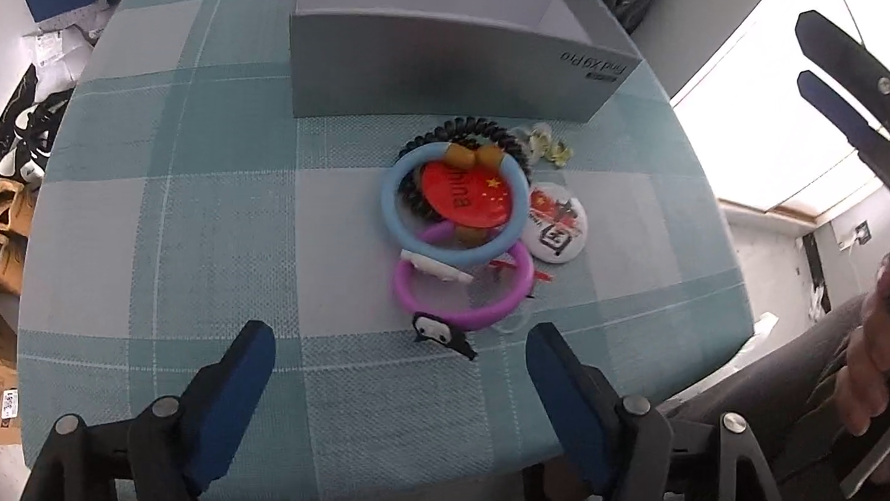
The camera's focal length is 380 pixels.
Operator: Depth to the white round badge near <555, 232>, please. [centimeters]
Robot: 17.3 centimeters
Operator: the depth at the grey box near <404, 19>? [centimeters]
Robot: 13.7 centimeters
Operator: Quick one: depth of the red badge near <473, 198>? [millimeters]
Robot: 150 millimeters
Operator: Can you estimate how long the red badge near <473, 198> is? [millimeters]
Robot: 37 millimeters
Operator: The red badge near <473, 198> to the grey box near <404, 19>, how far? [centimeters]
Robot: 7.8 centimeters
